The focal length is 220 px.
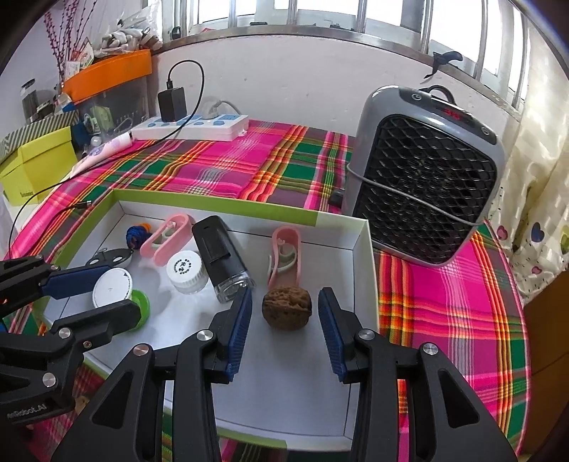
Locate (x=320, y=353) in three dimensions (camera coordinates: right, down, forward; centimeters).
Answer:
(2.3, 7.1, 12.1)

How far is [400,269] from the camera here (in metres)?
0.17

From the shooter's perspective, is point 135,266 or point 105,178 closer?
point 135,266

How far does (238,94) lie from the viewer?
0.42m

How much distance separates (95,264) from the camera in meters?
0.12

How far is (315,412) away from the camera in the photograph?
95 millimetres

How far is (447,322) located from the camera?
0.13 m

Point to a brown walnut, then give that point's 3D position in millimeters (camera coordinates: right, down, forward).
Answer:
(287, 308), at (2, 39, 118)

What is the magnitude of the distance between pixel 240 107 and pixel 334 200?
1.261 feet

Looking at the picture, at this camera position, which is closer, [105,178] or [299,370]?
[299,370]

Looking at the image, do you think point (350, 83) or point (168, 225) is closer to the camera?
point (168, 225)

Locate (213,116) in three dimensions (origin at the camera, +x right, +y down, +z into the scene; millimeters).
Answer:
(-125, -219, 335)

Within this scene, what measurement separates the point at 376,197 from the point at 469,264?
0.501 feet

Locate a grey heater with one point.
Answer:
(423, 171)

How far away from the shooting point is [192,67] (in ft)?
1.26

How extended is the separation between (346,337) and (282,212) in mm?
105

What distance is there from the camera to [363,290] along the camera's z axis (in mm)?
133

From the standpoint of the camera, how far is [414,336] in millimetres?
127

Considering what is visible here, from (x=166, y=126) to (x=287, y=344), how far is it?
40.1 cm
